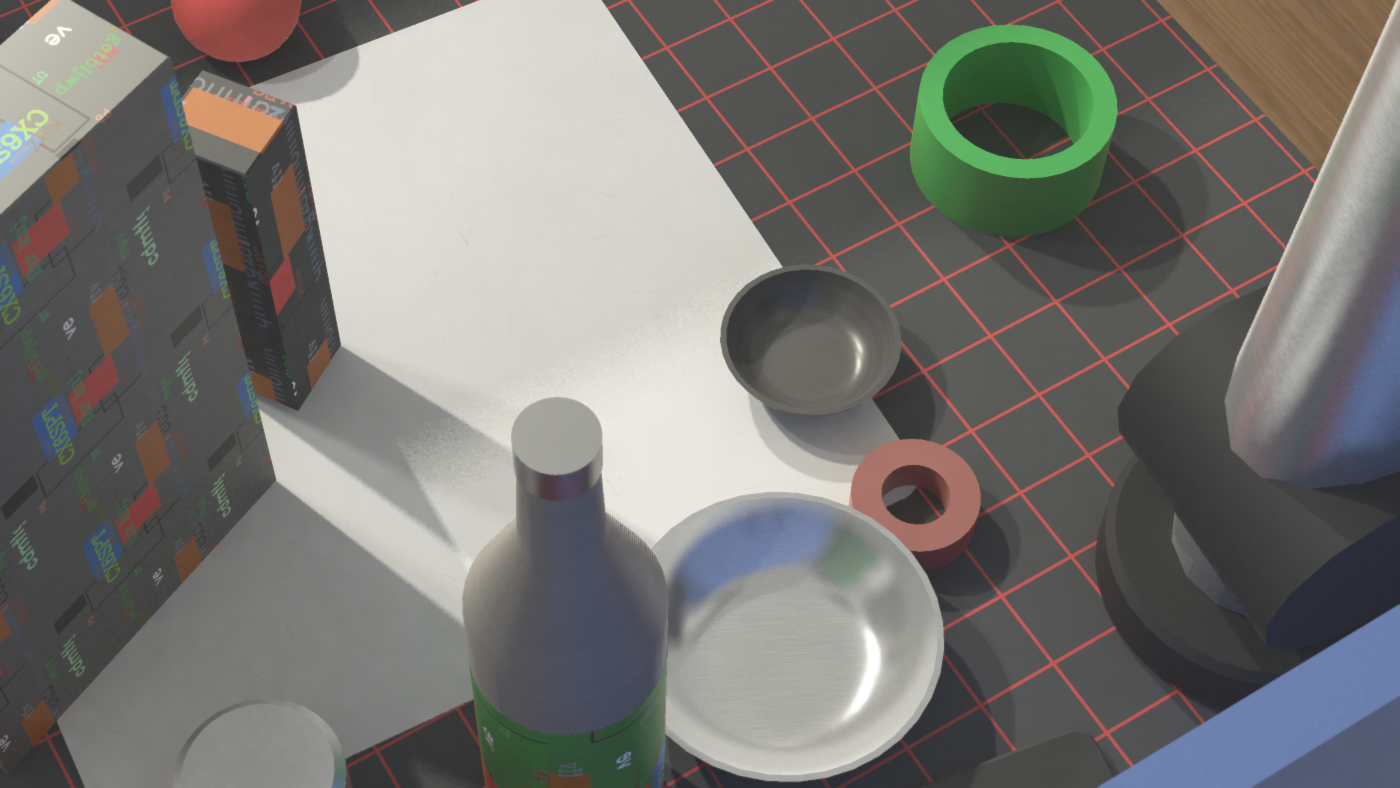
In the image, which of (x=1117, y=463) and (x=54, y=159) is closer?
(x=54, y=159)

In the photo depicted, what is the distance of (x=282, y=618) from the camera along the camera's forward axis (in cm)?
107.1

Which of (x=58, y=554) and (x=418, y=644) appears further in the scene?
(x=418, y=644)

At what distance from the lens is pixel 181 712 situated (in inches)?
41.14

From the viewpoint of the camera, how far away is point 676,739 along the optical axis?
39.67 inches

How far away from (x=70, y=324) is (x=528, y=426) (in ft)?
0.71

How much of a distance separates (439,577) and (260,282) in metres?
0.16

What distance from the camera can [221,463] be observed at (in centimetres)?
105.2

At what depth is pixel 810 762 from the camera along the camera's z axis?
1.02 metres

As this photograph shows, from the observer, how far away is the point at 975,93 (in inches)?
48.62

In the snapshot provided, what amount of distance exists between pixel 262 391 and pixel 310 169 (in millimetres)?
139

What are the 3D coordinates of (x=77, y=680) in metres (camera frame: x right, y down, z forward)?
(-0.273, 0.126, 1.038)

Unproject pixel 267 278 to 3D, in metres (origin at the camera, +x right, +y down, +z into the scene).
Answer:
(-0.190, -0.051, 1.039)

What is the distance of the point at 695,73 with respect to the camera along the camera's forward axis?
4.108 feet

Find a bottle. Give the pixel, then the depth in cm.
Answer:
[566,623], 83.3 cm

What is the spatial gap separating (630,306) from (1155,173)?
0.28m

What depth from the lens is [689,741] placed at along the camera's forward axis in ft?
3.33

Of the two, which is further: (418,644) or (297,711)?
(418,644)
